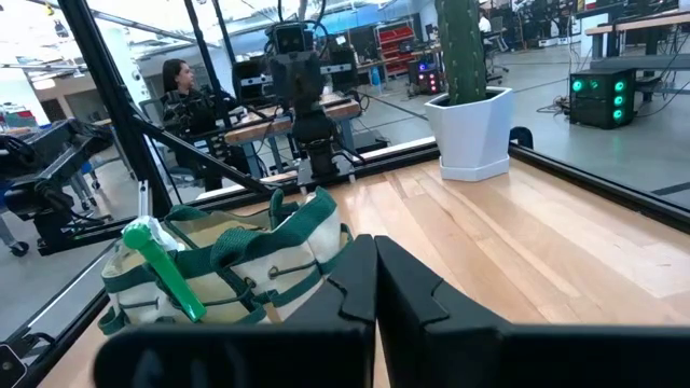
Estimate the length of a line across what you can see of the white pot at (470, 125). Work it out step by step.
True size ~ 12.1 cm
Opposite edges: (436, 141), (509, 129)
Apparent size = sqrt((509 - 436)**2 + (141 - 129)**2) = 74 px
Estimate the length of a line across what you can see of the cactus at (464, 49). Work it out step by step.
True size ~ 6.2 cm
Opposite edges: (444, 52), (483, 47)
Apparent size = sqrt((483 - 444)**2 + (52 - 47)**2) = 39 px
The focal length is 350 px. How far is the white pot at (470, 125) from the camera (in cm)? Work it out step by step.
Depth = focal length * true size / apparent size = 350 * 12.1 / 74 = 57.2 cm
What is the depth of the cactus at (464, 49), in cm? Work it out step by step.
Depth = focal length * true size / apparent size = 350 * 6.2 / 39 = 55.6 cm
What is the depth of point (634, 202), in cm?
42.1
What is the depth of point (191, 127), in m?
2.09
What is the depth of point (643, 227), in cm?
38.4
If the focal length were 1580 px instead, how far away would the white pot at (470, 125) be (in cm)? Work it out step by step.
Depth = focal length * true size / apparent size = 1580 * 12.1 / 74 = 258.4 cm
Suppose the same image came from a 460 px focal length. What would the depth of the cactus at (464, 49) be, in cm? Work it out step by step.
Depth = focal length * true size / apparent size = 460 * 6.2 / 39 = 73.1 cm
